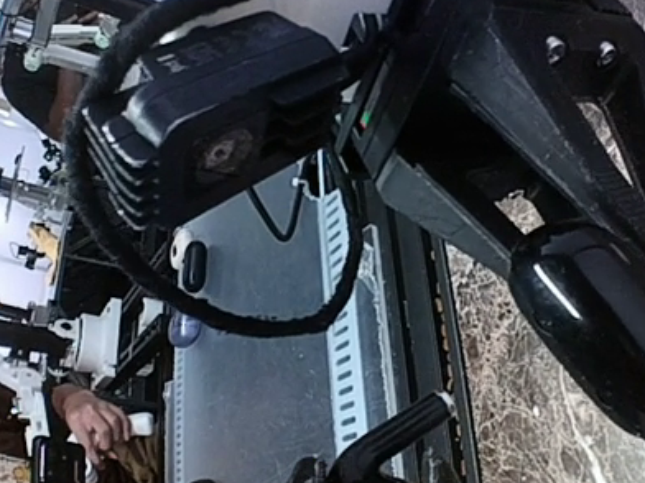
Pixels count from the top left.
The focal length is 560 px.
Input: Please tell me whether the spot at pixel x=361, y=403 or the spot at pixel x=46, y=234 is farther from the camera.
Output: the spot at pixel x=46, y=234
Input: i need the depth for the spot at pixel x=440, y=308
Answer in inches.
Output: 12.8 inches
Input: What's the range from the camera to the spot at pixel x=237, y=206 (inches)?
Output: 25.1 inches
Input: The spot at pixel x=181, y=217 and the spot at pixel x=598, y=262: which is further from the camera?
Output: the spot at pixel x=181, y=217
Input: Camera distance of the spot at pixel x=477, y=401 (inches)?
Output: 11.0 inches
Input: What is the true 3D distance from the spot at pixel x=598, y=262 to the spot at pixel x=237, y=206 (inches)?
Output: 22.2 inches
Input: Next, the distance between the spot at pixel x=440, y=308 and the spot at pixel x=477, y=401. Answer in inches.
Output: 2.6 inches
